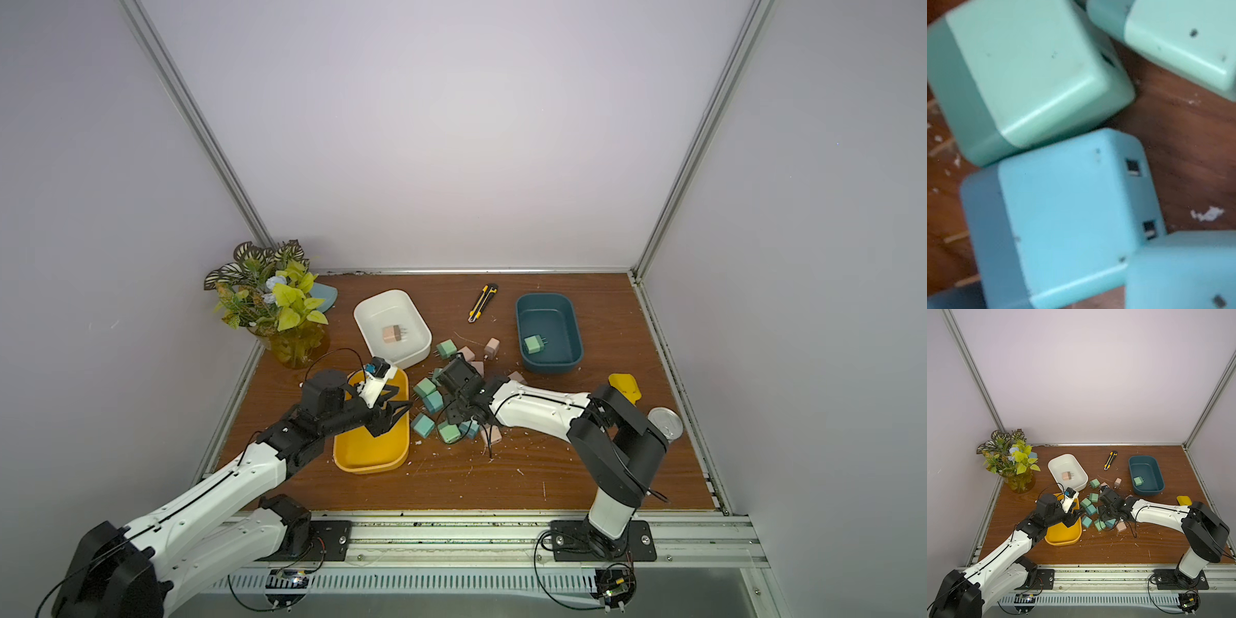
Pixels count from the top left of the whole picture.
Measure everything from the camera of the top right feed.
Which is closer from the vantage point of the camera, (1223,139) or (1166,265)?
(1166,265)

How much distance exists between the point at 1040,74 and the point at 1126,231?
0.050 m

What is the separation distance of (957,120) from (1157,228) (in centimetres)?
6.5

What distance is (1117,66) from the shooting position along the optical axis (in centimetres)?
13.8

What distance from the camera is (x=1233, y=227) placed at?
0.127m

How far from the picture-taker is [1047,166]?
0.130m

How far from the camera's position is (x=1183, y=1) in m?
0.113

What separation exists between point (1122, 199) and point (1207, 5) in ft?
0.187

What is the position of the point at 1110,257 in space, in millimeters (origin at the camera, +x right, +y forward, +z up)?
(8, 118, -27)

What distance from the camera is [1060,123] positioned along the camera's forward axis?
0.447 feet

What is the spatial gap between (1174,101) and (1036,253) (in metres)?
0.063

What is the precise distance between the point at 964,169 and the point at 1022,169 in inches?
1.88

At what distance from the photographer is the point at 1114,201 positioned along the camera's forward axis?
0.120 metres

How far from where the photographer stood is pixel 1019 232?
0.427 ft

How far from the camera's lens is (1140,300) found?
0.321 ft

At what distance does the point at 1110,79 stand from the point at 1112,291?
0.221 ft

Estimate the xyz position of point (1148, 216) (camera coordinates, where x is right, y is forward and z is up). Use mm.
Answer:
(19, 124, -17)

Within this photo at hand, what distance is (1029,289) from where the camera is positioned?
0.415ft

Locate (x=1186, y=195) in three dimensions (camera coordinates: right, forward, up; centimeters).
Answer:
(3.4, 13.6, -1.3)
